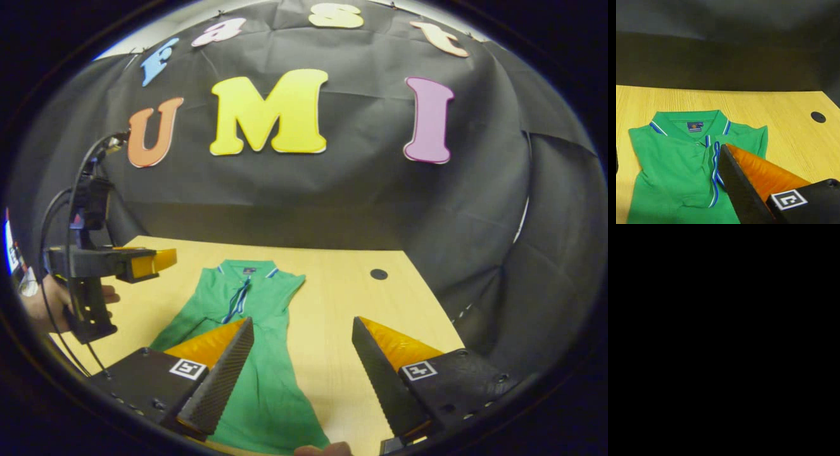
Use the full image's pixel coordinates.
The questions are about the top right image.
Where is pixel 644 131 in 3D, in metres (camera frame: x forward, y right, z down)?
(0.363, -0.166, 0.050)

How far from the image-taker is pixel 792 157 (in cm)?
43.7

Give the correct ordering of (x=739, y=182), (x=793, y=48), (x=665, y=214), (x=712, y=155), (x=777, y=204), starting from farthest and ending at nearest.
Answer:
(x=793, y=48)
(x=712, y=155)
(x=665, y=214)
(x=739, y=182)
(x=777, y=204)

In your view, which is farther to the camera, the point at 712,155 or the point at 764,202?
the point at 712,155

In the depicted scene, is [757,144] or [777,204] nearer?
[777,204]

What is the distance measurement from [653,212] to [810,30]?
59.0 centimetres

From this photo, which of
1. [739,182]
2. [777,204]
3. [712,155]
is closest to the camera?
[777,204]

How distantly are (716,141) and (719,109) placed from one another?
0.12 metres

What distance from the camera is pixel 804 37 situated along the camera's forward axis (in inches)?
18.70

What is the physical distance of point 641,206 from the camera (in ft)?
0.83

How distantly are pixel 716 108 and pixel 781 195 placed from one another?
0.41m

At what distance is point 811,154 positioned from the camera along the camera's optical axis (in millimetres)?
468

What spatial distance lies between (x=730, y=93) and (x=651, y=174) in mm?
353

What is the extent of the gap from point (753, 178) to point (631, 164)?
0.28 meters

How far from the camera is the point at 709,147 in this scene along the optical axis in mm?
377

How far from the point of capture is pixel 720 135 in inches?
16.16

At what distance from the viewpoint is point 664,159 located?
328 mm

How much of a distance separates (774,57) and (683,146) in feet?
1.17

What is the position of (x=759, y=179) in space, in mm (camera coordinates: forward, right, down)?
(114, 22, 48)

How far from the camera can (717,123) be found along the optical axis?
0.44 m

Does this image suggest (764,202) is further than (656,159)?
No

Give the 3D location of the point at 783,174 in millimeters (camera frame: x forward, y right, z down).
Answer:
(117, 39, 47)

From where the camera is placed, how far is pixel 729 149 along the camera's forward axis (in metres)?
0.15
